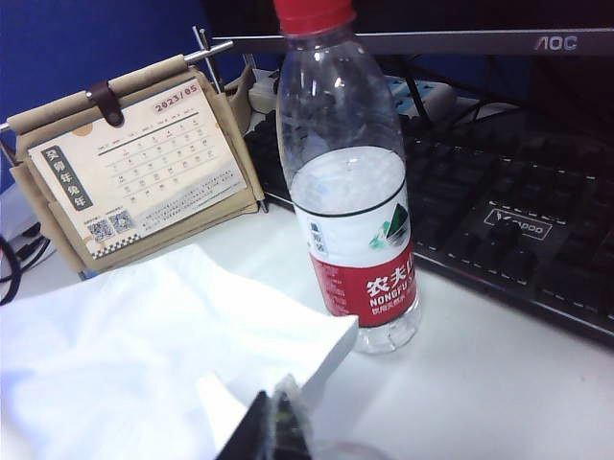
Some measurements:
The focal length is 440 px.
> Could a parallel gripper set to 3.5 inches close around the calendar at (135, 172)?
No
> How far into the scene is the calendar at (135, 172), counting from the camera? Use a full sentence.
From the lens, the calendar at (135, 172) is about 16.0 inches away.
